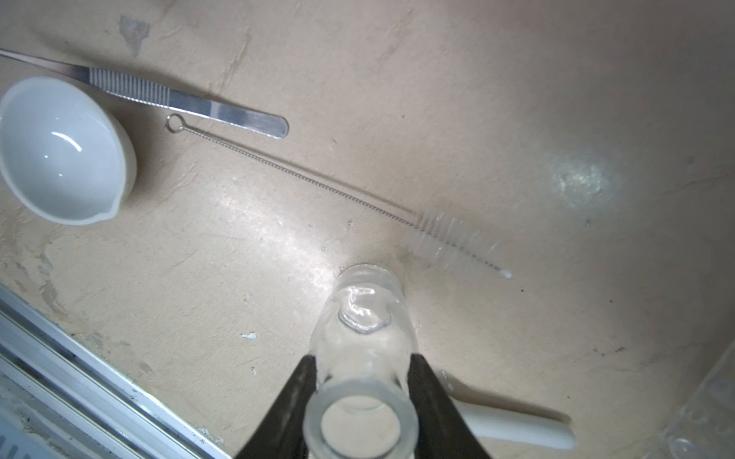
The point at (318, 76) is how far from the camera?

13.3 cm

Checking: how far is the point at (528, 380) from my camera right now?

15.9 cm

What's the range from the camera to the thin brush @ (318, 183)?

13.7 cm

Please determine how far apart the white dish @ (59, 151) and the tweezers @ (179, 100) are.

7.4 cm

